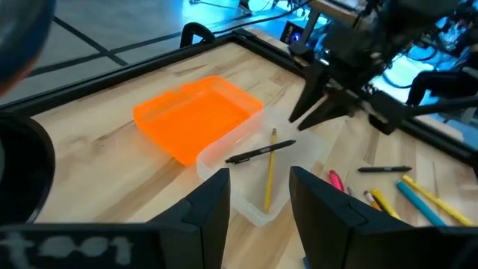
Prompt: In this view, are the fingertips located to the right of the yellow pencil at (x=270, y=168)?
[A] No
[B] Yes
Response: [A] No

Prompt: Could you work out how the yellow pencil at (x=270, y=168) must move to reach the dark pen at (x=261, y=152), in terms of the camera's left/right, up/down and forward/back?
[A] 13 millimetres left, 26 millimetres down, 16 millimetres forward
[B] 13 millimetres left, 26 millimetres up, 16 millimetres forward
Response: [B] 13 millimetres left, 26 millimetres up, 16 millimetres forward

